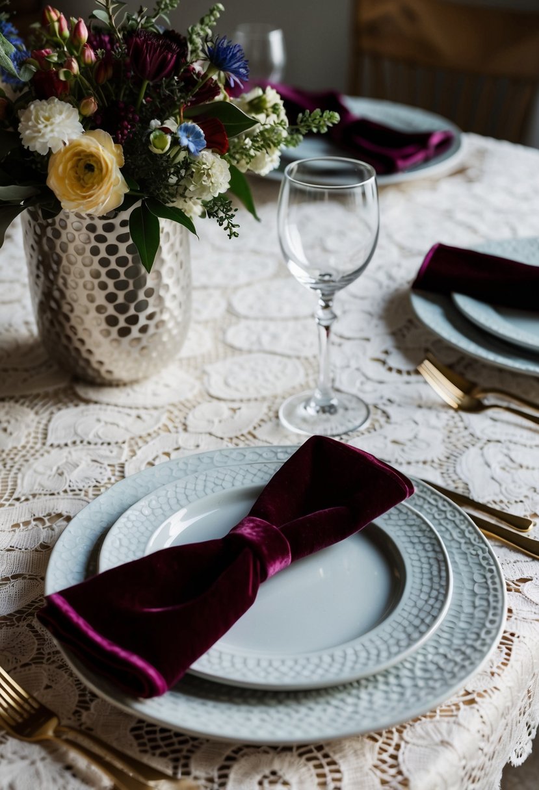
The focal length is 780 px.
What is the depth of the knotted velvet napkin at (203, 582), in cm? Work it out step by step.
Edges: (80, 660), (396, 471)
Actual span ~ 24.3 cm
Span in pixels = sqrt((396 - 80)**2 + (660 - 471)**2) = 368 px
Distance from the camera = focal length * actual span / span in pixels = 780 * 24.3 / 368 = 51.5 cm
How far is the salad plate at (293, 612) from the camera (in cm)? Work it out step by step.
Edges: (107, 532), (435, 627)
Actual span ~ 23.7 cm
Span in pixels = sqrt((435 - 107)**2 + (627 - 532)**2) = 341 px
Distance from the camera = focal length * actual span / span in pixels = 780 * 23.7 / 341 = 54.2 cm
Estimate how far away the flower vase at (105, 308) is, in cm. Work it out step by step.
Edges: (123, 211), (123, 384)
Actual span ~ 17.6 cm
Span in pixels = 384 - 211 = 173 px
Distance from the camera = focal length * actual span / span in pixels = 780 * 17.6 / 173 = 79.4 cm
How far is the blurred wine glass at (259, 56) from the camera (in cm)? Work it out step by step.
Edges: (257, 23), (257, 83)
Actual span ~ 14.2 cm
Span in pixels = 83 - 23 = 60 px
Distance from the camera = focal length * actual span / span in pixels = 780 * 14.2 / 60 = 184.6 cm
